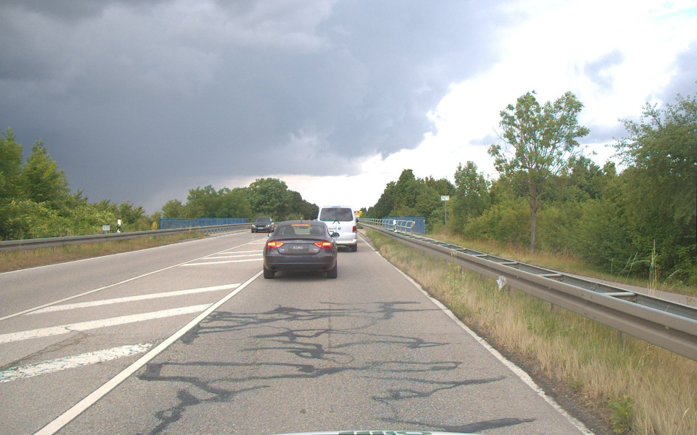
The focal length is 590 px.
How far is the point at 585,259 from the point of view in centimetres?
1675

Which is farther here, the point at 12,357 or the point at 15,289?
the point at 15,289

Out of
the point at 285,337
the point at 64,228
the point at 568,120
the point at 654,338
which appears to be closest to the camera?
the point at 654,338

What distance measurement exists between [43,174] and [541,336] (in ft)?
96.8

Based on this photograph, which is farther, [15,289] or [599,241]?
[599,241]

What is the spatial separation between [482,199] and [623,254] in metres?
21.4

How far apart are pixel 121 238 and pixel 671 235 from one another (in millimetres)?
21741

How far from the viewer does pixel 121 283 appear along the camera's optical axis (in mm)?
13448

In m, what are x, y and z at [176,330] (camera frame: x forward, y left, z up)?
(7.95, 2.40, -1.51)

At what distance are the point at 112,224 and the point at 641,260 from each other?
24.0 metres

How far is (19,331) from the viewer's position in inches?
308

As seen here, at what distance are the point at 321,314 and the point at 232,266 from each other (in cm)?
942

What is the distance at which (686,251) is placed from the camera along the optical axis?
14.3 m

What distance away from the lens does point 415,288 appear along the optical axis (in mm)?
12653

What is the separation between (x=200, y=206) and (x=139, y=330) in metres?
61.5

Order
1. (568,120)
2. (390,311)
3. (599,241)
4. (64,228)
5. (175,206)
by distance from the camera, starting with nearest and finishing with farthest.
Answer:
(390,311)
(599,241)
(568,120)
(64,228)
(175,206)

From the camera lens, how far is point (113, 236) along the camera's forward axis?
995 inches

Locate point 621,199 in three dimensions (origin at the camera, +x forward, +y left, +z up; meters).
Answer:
(14.28, -6.52, 0.33)

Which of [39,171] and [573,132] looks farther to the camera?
[39,171]

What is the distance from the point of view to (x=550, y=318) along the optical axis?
723cm

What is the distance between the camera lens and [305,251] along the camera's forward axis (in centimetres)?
1369

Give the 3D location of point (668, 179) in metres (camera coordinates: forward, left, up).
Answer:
(14.13, -7.58, 0.79)

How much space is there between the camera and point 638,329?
17.2ft
